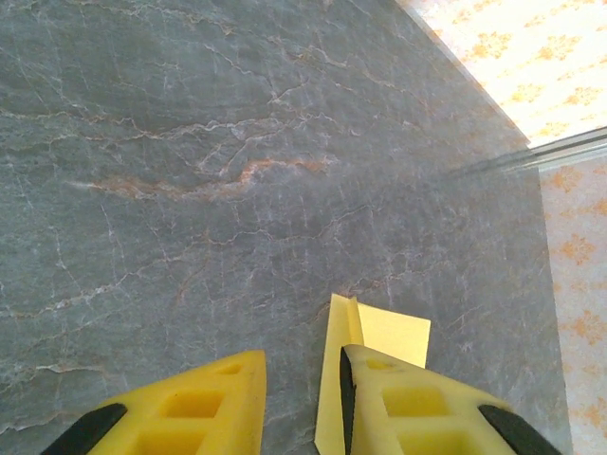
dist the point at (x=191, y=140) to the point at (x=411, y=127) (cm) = 26.2
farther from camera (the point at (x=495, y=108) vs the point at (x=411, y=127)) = point at (x=495, y=108)
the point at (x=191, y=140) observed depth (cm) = 21.3
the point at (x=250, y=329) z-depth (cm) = 21.9
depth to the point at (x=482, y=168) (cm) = 51.7
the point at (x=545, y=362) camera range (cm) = 56.1
